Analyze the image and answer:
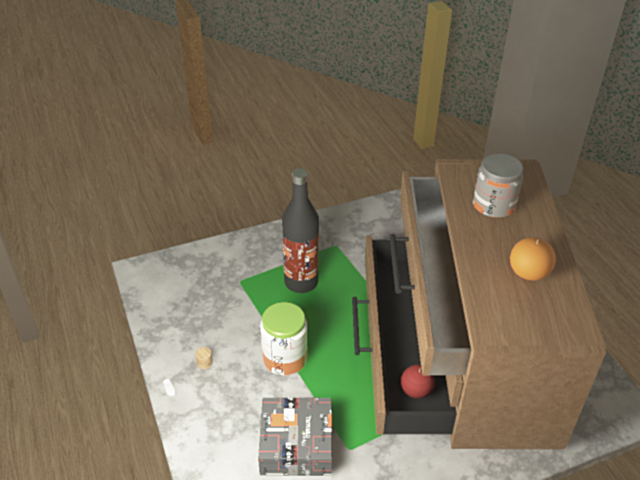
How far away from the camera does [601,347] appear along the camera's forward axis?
3.853ft

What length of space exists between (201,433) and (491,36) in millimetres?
2665

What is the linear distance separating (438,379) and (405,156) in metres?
2.250

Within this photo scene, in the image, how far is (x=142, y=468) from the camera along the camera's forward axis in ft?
7.749

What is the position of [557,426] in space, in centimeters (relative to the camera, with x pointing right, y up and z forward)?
(41.5, -32.6, 130.6)

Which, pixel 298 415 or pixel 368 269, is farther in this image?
pixel 368 269

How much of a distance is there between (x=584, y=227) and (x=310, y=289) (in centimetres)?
197.1

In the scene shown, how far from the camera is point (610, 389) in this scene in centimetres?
145.4

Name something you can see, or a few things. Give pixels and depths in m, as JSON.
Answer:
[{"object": "bottle", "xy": [300, 238], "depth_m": 1.524}, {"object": "jar", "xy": [498, 185], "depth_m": 1.347}]

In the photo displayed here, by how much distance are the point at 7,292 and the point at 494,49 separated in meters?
2.364

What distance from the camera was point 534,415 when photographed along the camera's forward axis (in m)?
1.283

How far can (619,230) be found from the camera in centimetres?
320.8

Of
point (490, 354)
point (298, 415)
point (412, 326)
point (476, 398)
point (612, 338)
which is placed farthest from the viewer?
point (612, 338)

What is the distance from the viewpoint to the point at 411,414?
1.322 m

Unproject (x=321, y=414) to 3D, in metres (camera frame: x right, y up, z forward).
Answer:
(0.003, -0.313, 1.340)

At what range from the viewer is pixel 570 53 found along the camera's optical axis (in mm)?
2827

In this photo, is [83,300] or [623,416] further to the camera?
[83,300]

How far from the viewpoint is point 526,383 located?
4.008ft
